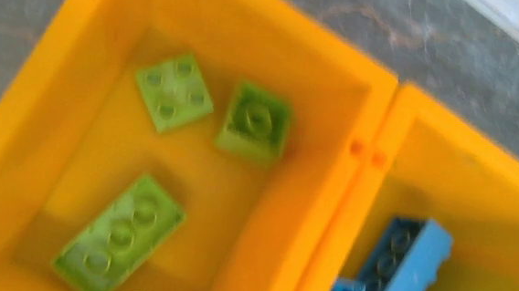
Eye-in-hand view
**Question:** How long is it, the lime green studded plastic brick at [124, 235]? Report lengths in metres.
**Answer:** 0.066

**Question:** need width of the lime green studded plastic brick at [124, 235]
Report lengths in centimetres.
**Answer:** 3.2

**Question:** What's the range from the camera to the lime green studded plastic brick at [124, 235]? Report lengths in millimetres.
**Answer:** 180

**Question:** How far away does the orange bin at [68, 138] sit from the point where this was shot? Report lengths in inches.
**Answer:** 6.4

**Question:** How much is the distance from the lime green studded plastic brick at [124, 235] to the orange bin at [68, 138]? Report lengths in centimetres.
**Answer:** 5.4

